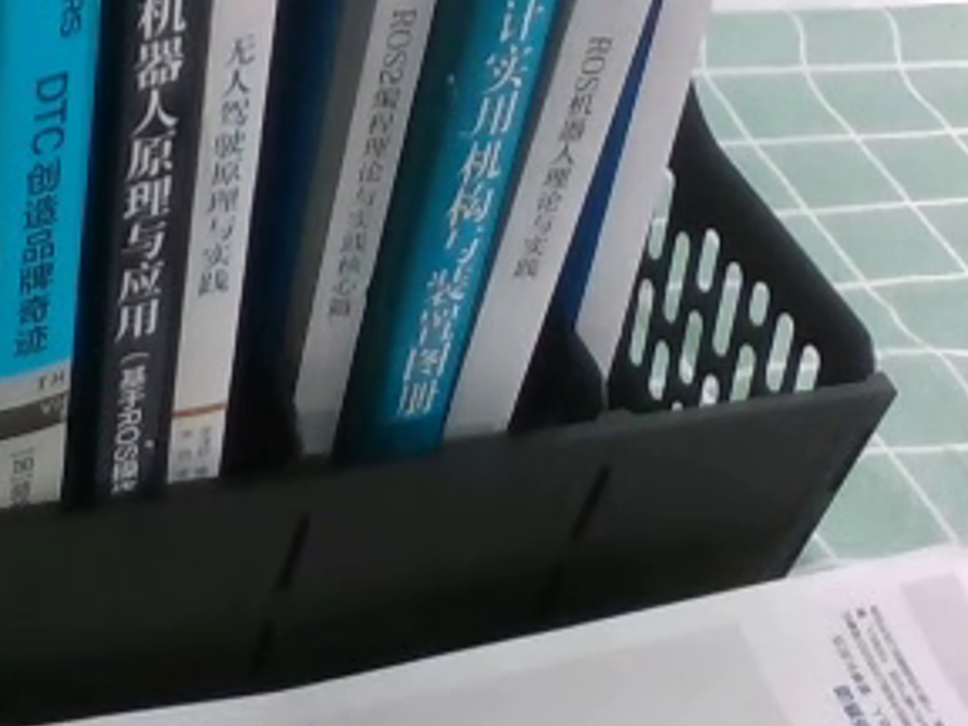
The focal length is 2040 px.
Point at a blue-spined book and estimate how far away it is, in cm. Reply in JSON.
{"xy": [445, 240], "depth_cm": 43.2}
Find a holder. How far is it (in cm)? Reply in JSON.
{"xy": [273, 576], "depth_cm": 47.1}
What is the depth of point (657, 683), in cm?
53.1
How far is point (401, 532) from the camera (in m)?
0.480
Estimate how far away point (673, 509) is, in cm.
52.5
